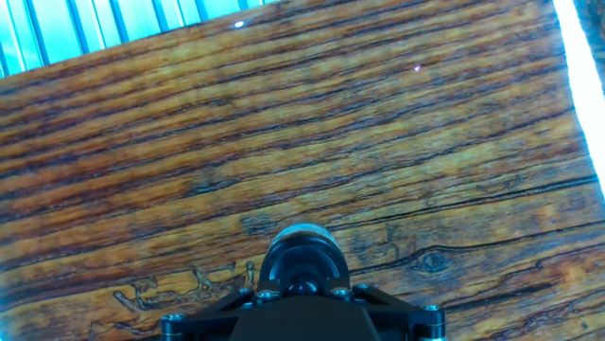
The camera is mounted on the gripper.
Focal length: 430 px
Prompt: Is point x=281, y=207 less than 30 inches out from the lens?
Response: yes

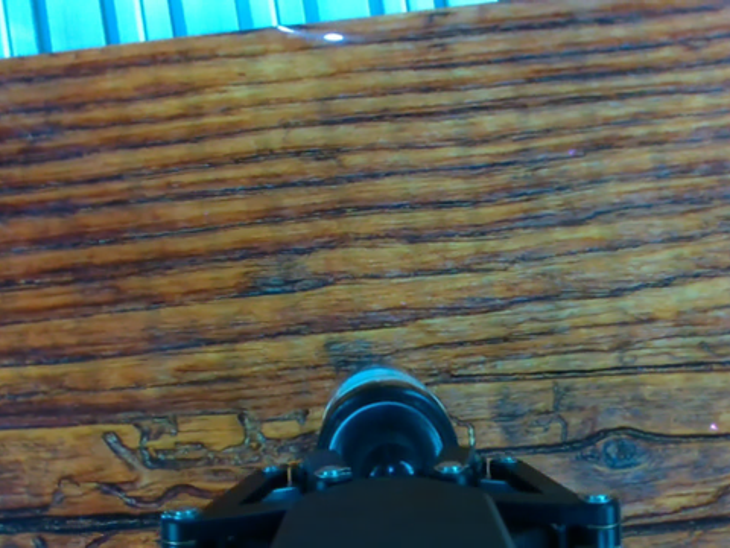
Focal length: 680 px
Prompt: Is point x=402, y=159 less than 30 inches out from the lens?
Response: yes

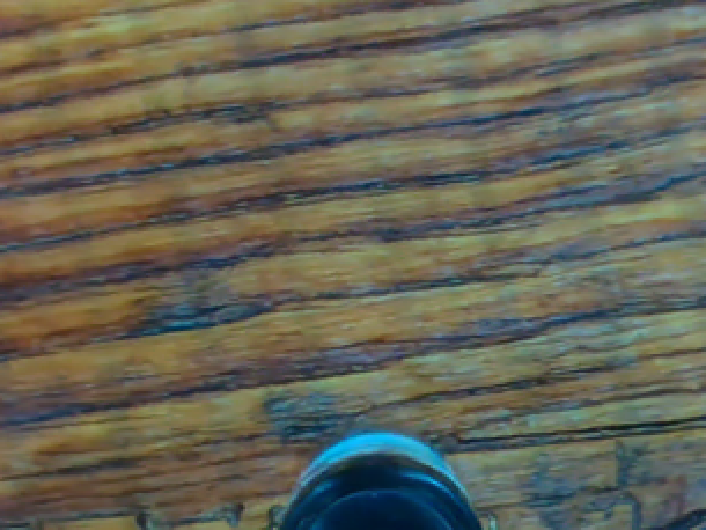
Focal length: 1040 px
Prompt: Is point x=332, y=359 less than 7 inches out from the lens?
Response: no

